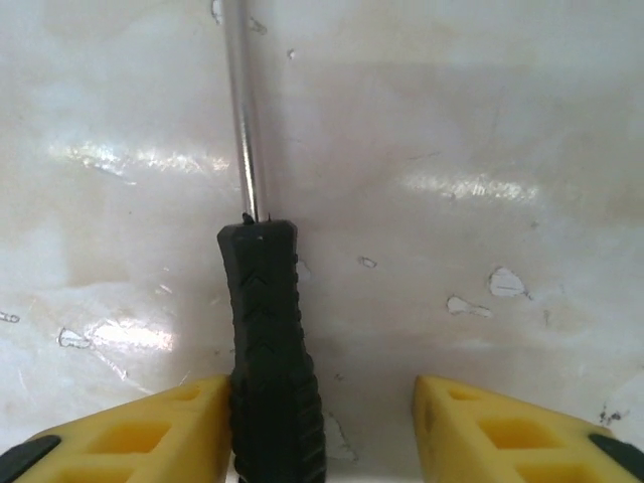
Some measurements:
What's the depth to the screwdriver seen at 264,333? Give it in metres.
~0.077 metres.
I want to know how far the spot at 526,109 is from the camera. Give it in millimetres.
~82 millimetres.
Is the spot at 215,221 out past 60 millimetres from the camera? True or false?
True.
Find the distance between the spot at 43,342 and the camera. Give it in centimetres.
~9.3 centimetres.
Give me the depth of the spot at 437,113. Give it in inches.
~3.2 inches.
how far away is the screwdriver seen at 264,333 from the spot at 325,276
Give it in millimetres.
~20 millimetres.
